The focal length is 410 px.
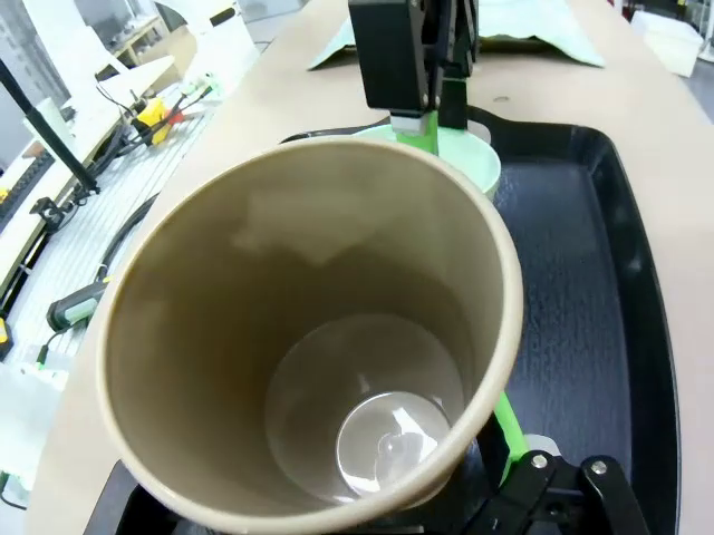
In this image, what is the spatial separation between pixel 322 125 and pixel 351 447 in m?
0.334

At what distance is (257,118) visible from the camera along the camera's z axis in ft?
1.446

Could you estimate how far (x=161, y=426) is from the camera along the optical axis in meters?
0.085

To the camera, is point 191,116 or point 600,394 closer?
point 600,394

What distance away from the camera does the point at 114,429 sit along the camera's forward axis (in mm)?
70

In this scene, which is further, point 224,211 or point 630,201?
point 630,201

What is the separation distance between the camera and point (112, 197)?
70.5 centimetres

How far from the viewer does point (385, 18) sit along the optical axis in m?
0.141

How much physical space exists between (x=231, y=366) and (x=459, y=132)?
211 mm

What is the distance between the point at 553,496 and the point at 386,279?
0.291 ft

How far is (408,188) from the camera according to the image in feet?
0.357

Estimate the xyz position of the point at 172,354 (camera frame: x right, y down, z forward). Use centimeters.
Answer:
(-5.3, 2.2, 10.4)

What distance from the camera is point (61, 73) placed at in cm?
61.6

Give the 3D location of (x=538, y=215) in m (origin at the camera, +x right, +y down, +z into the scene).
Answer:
(0.127, -0.044, 0.269)

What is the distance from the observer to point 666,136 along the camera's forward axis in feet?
0.955

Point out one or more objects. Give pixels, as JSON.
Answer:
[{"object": "side bench", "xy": [102, 190]}]

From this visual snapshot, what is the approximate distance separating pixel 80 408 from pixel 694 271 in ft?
1.573

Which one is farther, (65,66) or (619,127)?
(65,66)
